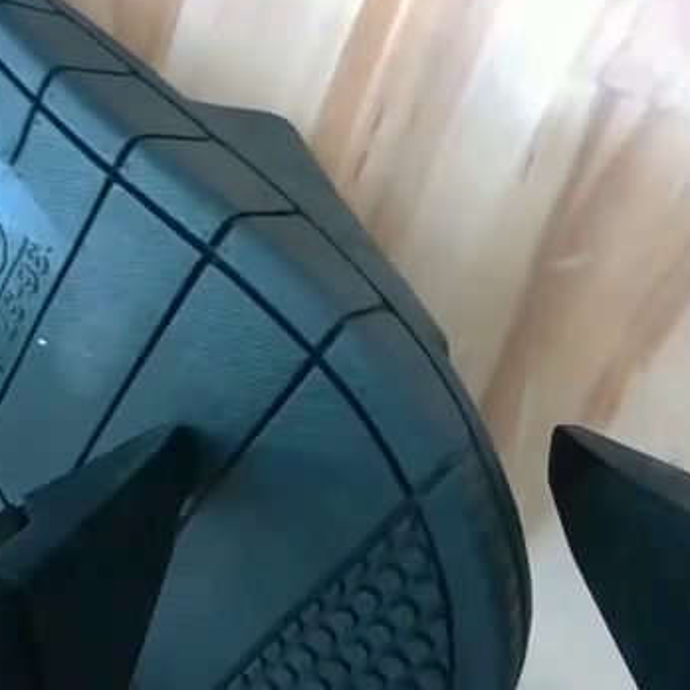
Along its own axes, the gripper should go toward the sole by 38mm left and 29mm up.
The sole sits 104mm from the camera.
